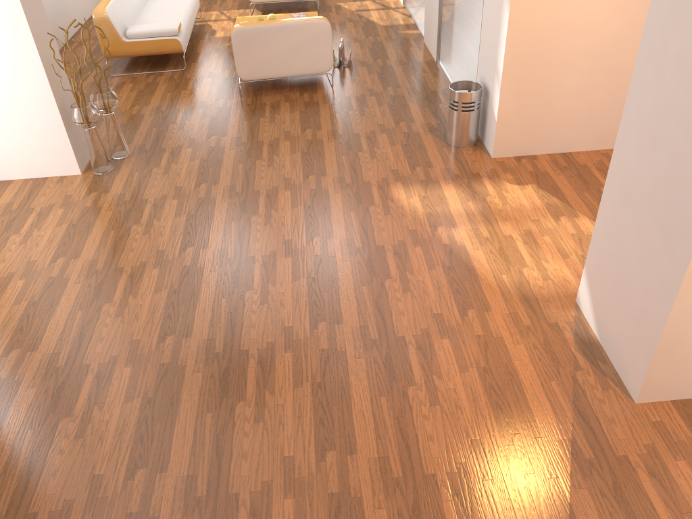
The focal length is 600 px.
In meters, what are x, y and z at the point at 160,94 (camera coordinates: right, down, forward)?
(-1.82, -1.62, 5.88)

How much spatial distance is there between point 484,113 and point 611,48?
968 millimetres

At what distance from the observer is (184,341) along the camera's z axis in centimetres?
313

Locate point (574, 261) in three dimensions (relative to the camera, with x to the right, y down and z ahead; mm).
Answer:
(1339, 14, 3509)

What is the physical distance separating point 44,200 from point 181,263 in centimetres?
144

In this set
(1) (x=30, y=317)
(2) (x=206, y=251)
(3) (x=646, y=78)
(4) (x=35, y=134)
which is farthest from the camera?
(4) (x=35, y=134)

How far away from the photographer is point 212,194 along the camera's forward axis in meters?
4.31

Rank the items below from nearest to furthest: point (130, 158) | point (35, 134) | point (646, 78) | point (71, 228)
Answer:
point (646, 78) → point (71, 228) → point (35, 134) → point (130, 158)

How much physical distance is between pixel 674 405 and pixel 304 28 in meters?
4.28

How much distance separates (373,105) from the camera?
214 inches

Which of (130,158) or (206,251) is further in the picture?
(130,158)

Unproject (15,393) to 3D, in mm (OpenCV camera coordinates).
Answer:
(-1597, 647, 2893)

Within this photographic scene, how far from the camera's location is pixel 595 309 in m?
3.01

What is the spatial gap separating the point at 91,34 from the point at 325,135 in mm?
4396

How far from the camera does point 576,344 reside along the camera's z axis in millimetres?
2987

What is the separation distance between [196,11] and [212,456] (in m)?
6.46

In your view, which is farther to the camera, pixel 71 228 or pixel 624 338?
pixel 71 228

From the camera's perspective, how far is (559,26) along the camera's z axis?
3992 mm

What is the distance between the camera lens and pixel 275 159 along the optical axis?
468cm

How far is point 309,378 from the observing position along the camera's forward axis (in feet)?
9.47

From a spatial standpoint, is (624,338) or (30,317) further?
(30,317)

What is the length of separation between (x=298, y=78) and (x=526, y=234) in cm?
327

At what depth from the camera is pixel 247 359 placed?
301 cm
